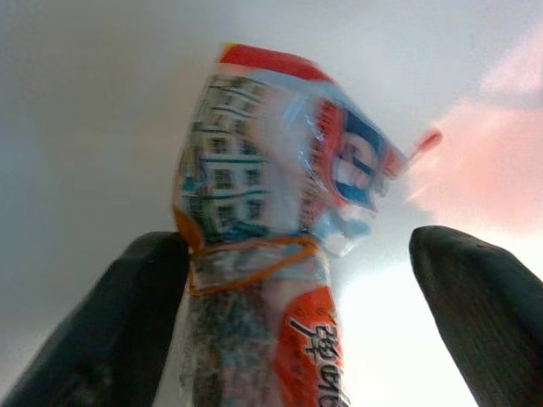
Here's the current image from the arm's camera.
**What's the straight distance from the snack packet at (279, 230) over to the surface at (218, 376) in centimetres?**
Close to 3.5 cm.

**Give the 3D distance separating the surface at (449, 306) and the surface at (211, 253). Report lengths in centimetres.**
I get 5.7 cm.

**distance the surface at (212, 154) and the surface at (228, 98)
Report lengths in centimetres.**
Roughly 1.5 cm.

